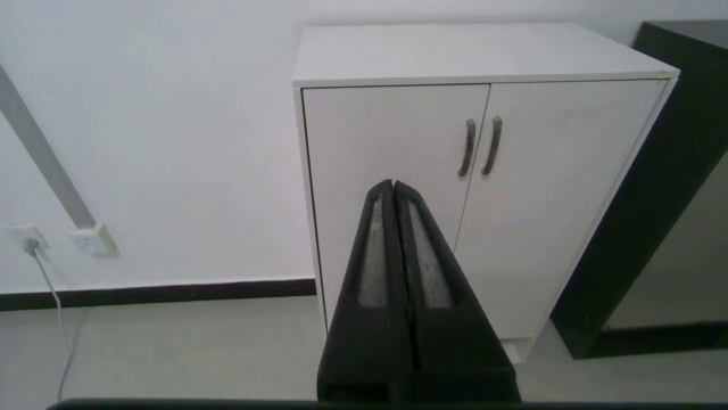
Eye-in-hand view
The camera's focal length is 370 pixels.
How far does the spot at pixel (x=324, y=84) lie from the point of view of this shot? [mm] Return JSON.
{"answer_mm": 415}

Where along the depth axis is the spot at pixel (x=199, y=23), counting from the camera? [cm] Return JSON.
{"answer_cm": 60.2}

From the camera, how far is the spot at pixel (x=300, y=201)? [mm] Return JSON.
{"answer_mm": 834}

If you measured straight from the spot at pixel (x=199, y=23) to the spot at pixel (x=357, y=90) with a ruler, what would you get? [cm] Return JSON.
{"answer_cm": 35.3}

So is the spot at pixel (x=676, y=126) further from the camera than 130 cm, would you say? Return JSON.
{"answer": false}

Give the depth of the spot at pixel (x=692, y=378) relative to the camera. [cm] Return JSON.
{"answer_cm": 89.8}

